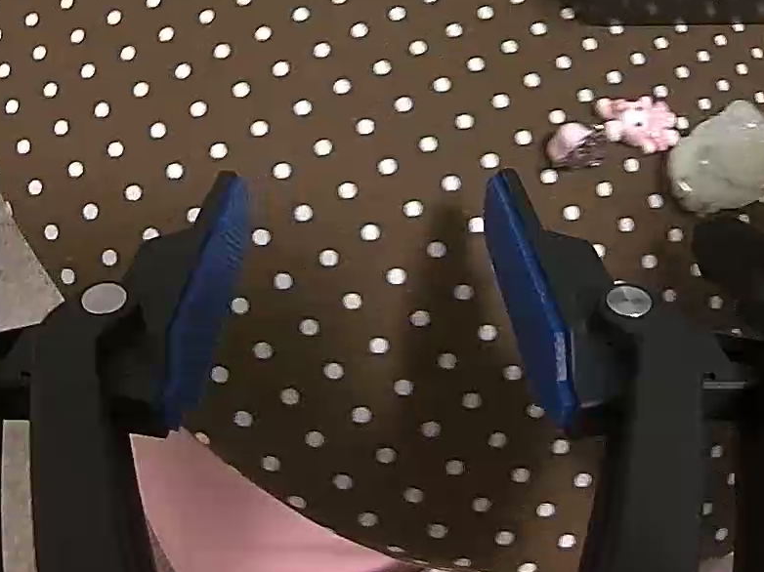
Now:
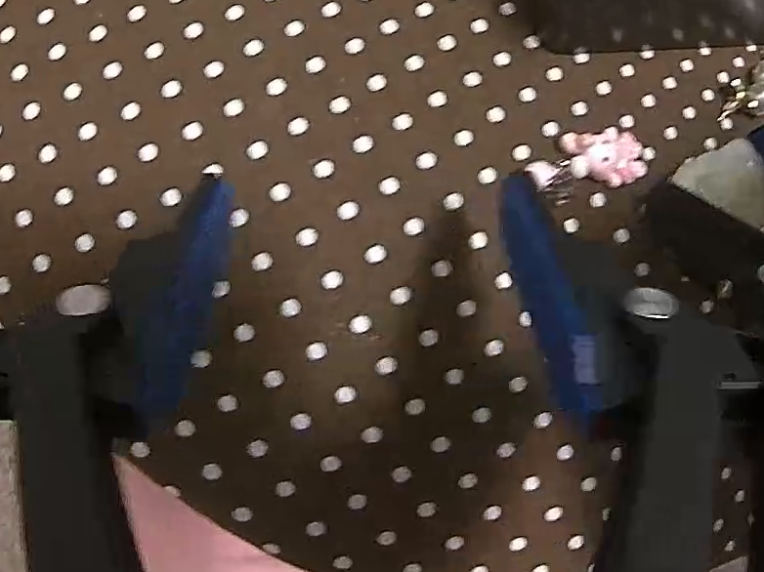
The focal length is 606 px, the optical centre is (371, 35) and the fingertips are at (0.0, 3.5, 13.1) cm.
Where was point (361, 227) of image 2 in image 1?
[404, 181]
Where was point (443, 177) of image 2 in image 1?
[482, 136]
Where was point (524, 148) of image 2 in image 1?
[560, 113]
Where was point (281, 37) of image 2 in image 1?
[327, 5]
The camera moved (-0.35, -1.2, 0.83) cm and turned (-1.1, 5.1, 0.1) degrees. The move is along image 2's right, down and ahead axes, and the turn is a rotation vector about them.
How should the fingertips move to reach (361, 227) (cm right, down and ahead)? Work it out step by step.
In image 1: (404, 181)
Lens distortion: too large to triangulate
Depth by eye ≈ 13.8 cm
Right of the camera = (x - centre x) × depth / focal length = (361 - 371) × 13.8 / 606 = -0.2 cm
Down from the camera = (y - centre y) × depth / focal length = (227 - 35) × 13.8 / 606 = 4.4 cm
From the fingertips = (right, down, depth) - fingertips = (-0.2, 4.4, 13.8) - (0.0, 3.5, 13.1) = (-0.2, 0.9, 0.7) cm
Would closing now pinch that exact spot? maybe
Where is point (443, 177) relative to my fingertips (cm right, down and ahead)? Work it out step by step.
In image 1: (482, 136)
Lens distortion: small
With the camera's turn undone = (482, 136) rotated by (1.1, -5.1, -0.1) degrees = (427, 123)
Parallax in y = 123 - 177 = -54 px
Pixels from centre = 123 - 35 = 88 px
Depth = (focal length × move down - pixels from centre × move ahead) / parallax = (606 × (-1.2) - 88 × 0.83) / (-54) = (-727.2 - 73.04) / (-54) = -800.24 / (-54) = 14.8 cm
Right of the camera = (x - centre x) × depth / focal length = (443 - 371) × 14.8 / 606 = 1.8 cm
Down from the camera = (y - centre y) × depth / focal length = (177 - 35) × 14.8 / 606 = 3.5 cm
From the fingertips = (right, down, depth) - fingertips = (1.8, 3.5, 14.8) - (0.0, 3.5, 13.1) = (1.8, 0.0, 1.7) cm
Would closing now pinch that exact spot? no
